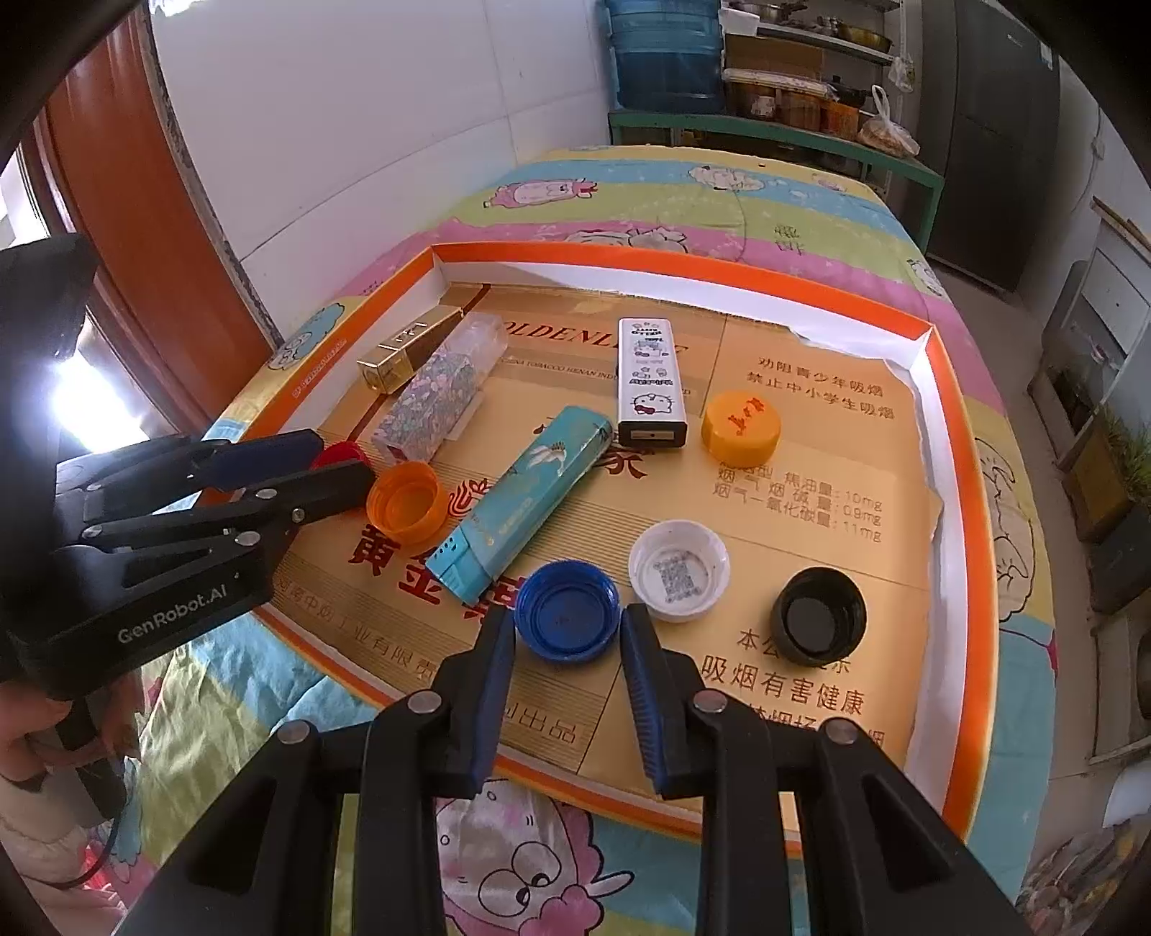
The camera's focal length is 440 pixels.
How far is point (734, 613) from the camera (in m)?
0.128
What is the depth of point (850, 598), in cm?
11.3
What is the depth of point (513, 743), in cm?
11.6
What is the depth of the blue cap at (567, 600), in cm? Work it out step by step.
Real span ≈ 3.0 cm
Edge pixels: (567, 559), (567, 662)
Span in the image = 662 − 559 = 103 px
Depth = focal length × real span / span in the image = 440 × 3.0 / 103 = 12.8 cm
